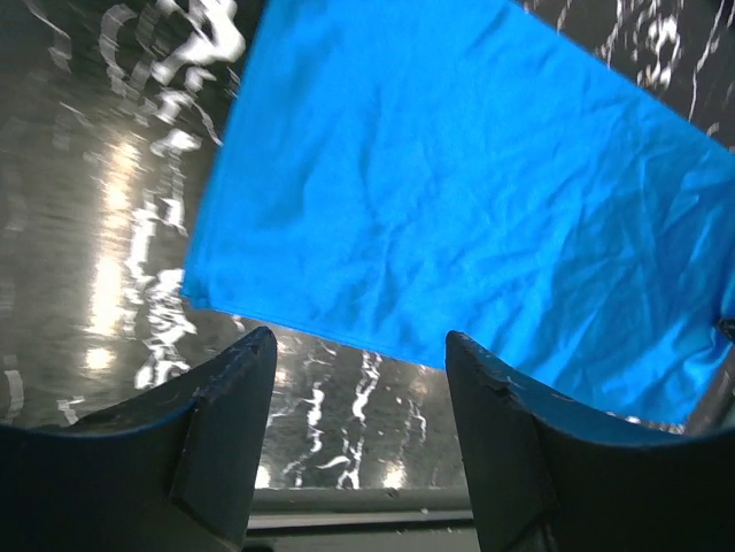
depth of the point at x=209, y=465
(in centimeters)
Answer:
8.6
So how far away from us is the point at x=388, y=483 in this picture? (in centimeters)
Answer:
36.2
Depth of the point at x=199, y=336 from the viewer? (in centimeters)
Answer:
27.9
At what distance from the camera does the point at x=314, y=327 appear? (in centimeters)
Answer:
29.7
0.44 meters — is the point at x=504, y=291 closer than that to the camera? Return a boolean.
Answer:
True
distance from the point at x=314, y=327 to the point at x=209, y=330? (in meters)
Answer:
0.066
